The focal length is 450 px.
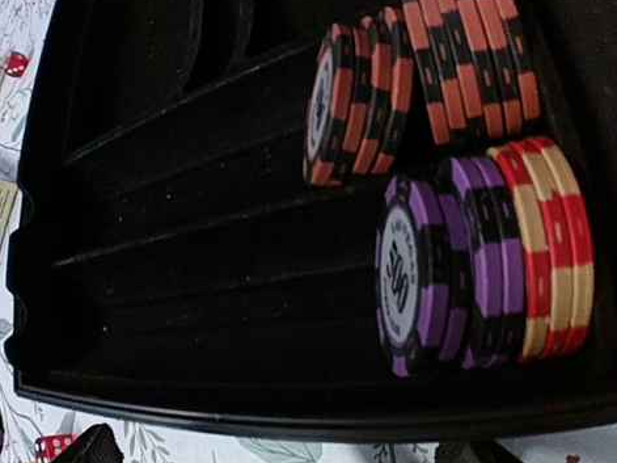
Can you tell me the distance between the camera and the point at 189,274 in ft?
0.434

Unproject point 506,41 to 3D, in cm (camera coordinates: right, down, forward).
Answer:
(3.5, -3.3, 6.9)

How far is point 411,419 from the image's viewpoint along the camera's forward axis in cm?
7.3

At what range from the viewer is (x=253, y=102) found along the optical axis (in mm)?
122

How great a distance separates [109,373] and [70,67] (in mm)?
143

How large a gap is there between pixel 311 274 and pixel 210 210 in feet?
0.140

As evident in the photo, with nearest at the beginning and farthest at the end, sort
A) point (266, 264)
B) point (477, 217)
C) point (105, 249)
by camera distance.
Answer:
point (477, 217) < point (266, 264) < point (105, 249)

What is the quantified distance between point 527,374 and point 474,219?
32mm

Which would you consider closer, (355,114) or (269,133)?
(355,114)

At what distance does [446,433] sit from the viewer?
70mm

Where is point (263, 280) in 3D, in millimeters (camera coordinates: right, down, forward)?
(-12, 13, 120)

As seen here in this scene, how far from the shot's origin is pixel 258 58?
11.3 centimetres

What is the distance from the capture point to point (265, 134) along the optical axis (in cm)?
12.9

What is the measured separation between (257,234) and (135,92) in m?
0.108

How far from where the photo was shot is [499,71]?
7.0 cm

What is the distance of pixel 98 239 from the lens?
16.8 cm

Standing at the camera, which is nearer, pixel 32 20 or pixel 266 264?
pixel 266 264

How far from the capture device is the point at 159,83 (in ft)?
0.550

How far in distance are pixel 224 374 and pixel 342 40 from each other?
0.308 ft

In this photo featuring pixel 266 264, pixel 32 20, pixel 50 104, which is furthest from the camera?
pixel 32 20

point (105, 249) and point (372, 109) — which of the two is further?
point (105, 249)

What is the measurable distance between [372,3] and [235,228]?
0.252ft

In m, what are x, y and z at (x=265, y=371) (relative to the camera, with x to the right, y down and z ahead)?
(-0.011, 0.038, 0.116)
